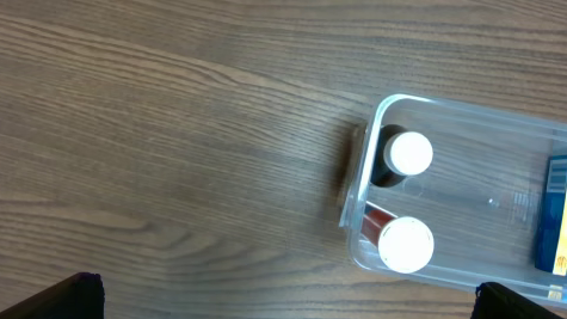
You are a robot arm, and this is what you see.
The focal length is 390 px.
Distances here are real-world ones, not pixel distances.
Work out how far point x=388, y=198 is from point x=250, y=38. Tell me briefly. Best guess: 204 millimeters.
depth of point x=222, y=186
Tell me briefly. Looks like 368 millimeters.
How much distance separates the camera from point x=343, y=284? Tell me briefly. Close to 372 millimeters.
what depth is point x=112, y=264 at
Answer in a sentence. Point x=112, y=264 sits about 362 millimeters away.
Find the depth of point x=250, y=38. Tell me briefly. 372 millimeters.
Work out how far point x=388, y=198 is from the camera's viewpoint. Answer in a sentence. Point x=388, y=198 sits about 376 millimeters away.
